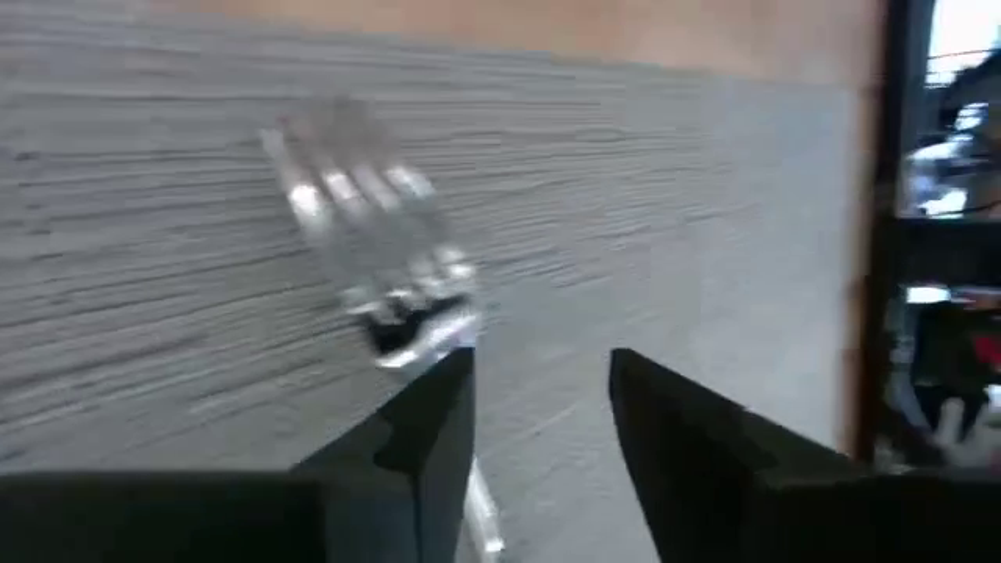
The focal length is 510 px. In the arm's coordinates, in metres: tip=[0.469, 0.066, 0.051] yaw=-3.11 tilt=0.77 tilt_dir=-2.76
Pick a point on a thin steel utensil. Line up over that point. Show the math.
Thin steel utensil: pixel (398, 266)
Going straight down, the gripper lands at: (427, 339)
Error right in the image ≈ -0.009 m
Error up in the image ≈ 0.021 m
Image right, in the arm's axes = (cos(yaw), sin(yaw)) = (cos(-3.11), sin(-3.11)) = (-1.000, -0.032)
Image up, in the arm's axes = (-sin(yaw), cos(yaw)) = (0.032, -1.000)
Move = error right × image right + error up × image up = -0.009 × (-1.000, -0.032) + 0.021 × (0.032, -1.000) = (0.010, -0.021) m
New position = tip + move = (0.469, 0.066) + (0.010, -0.021) = (0.479, 0.045) m
Distance to move = √(0.010² + (-0.021)²) = 0.023 m
Lined up before the move (within 0.02 m)? 0.023 ≥ 0.02, so no
